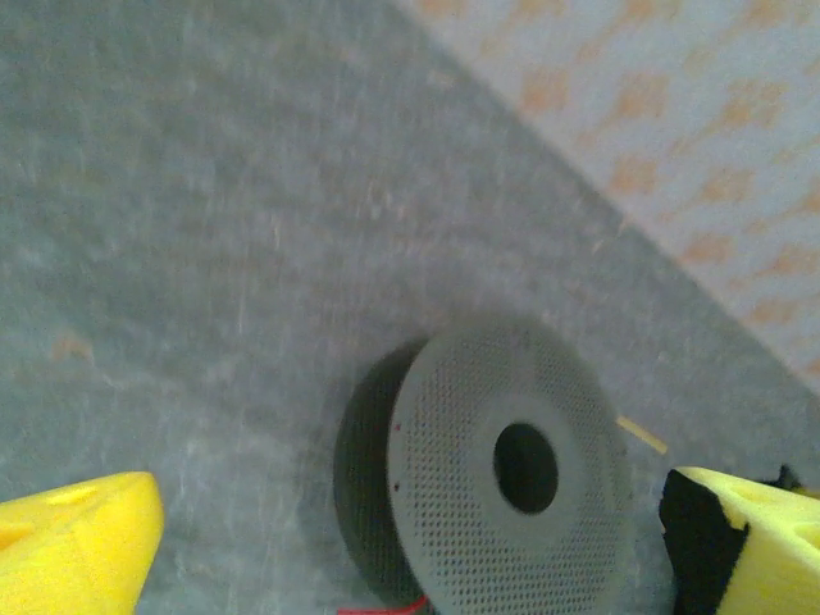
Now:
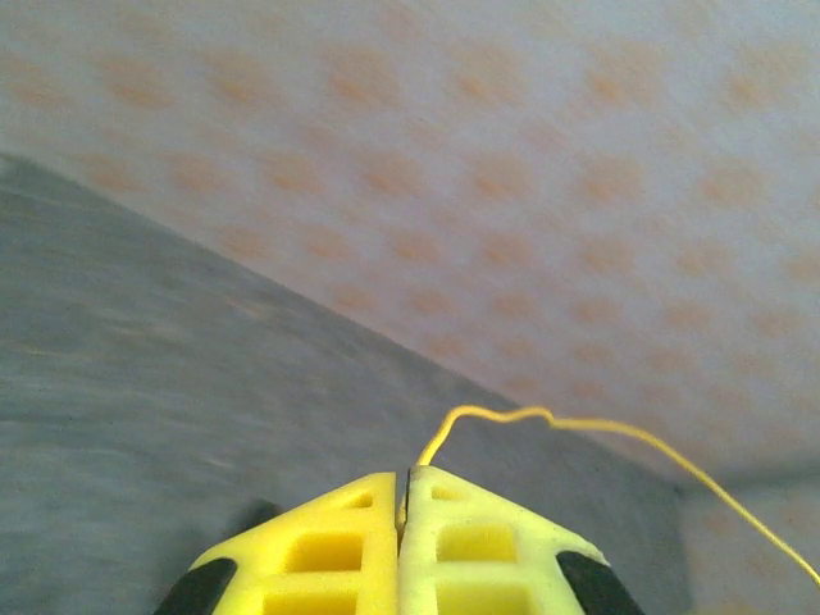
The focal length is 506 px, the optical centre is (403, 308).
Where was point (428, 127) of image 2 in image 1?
out of view
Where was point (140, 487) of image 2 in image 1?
[316, 197]
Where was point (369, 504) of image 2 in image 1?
on the gripper
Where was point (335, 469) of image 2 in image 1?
[513, 264]
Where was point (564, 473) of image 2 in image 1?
[743, 370]
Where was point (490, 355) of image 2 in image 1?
[688, 197]
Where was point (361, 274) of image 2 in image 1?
[571, 47]
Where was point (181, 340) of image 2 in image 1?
[366, 74]
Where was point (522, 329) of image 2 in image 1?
[749, 151]
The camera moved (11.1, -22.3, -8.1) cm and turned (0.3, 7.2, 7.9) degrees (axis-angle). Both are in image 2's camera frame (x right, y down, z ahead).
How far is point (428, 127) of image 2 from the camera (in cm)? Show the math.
In image 1: out of view, so can't triangulate
Estimated depth ~ 40.5 cm
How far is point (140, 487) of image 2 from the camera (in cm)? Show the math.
In image 1: (316, 197)
Lens distortion: small
Corrected for the turn = (316, 197) rotated by (-0.3, -7.2, -7.9) degrees = (234, 214)
Disparity in y = 214 - 487 = -273 px
Pixels from centre = 214 - 308 = -94 px
Depth = (focal length * move down - pixels from centre * move ahead) / disparity = (506 * (-22.3) - (-94) * (-8.1)) / (-273) = (-11283.8 - 761.4) / (-273) = -12045.2 / (-273) = 44.1 cm
